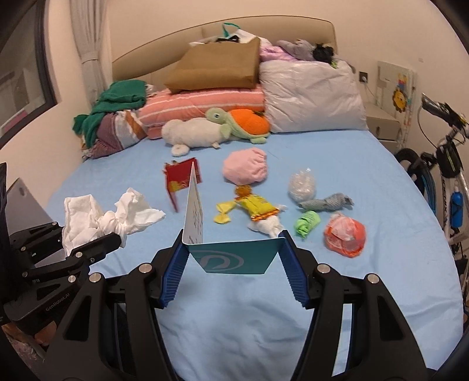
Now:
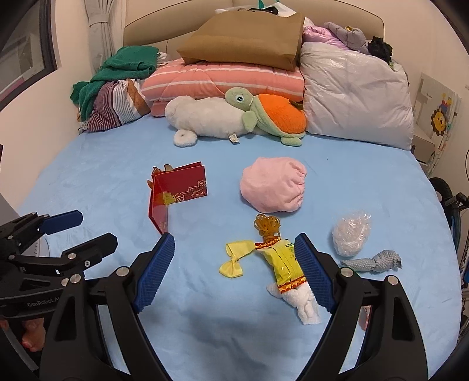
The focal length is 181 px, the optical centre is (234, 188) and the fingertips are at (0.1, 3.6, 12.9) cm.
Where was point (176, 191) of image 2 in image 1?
[180, 180]
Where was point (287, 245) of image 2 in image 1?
[255, 196]
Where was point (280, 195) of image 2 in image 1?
[248, 170]
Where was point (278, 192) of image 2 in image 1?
[246, 168]
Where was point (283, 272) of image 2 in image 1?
[254, 209]
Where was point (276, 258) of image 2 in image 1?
[249, 203]
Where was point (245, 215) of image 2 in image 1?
[228, 188]
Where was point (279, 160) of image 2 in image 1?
[245, 150]
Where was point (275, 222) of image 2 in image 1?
[247, 187]
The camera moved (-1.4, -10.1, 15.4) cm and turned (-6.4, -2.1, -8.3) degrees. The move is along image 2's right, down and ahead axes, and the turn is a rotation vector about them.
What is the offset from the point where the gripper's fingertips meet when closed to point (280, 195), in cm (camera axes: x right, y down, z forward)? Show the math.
Match in image 1: (248, 170)
Lens distortion: small
Corrected for the turn = (248, 170) rotated by (6.4, 2.1, 8.3) degrees = (259, 152)
Disparity in y = 152 - 195 = -43 px
Pixels from centre = 152 - 188 = -36 px
Depth = (focal length × move down - pixels from centre × move ahead) / disparity = (181 × (-10.1) - (-36) × 15.4) / (-43) = (-1828.1 - (-554.4)) / (-43) = -1273.7 / (-43) = 29.6 cm
Right of the camera ≈ 7.7 cm
Down from the camera ≈ 1.2 cm
From the fingertips = (right, down, depth) - fingertips = (7.7, 1.2, 29.6) - (0.1, 3.6, 12.9) = (7.6, -2.4, 16.7) cm
Between the fingers? no
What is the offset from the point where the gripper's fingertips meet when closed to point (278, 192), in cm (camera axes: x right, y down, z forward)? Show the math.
Match in image 1: (246, 168)
Lens distortion: small
Corrected for the turn = (246, 168) rotated by (6.4, 2.1, 8.3) degrees = (257, 150)
Disparity in y = 150 - 192 = -42 px
Pixels from centre = 150 - 188 = -38 px
Depth = (focal length × move down - pixels from centre × move ahead) / disparity = (181 × (-10.1) - (-38) × 15.4) / (-42) = (-1828.1 - (-585.2)) / (-42) = -1242.9 / (-42) = 29.6 cm
Right of the camera = (x - centre x) × depth / focal length = (278 - 234) × 29.6 / 181 = 7.2 cm
Down from the camera = (y - centre y) × depth / focal length = (192 - 188) × 29.6 / 181 = 0.7 cm
From the fingertips = (right, down, depth) - fingertips = (7.2, 0.7, 29.6) - (0.1, 3.6, 12.9) = (7.1, -2.9, 16.7) cm
Between the fingers? no
